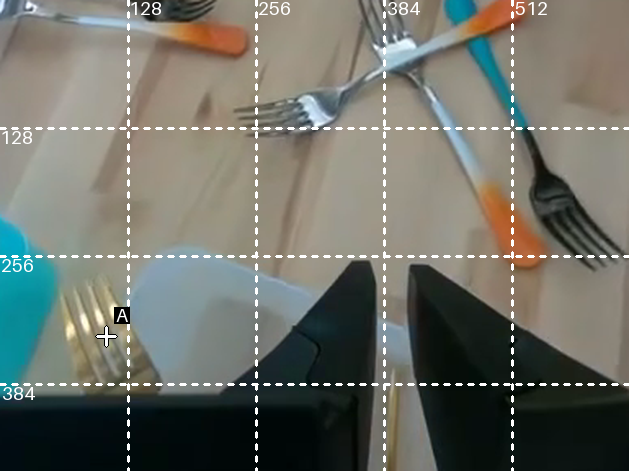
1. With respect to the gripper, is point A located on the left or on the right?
left
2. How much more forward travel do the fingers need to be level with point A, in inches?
~3.2 in
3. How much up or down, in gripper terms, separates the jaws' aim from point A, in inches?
down by 2.8 in
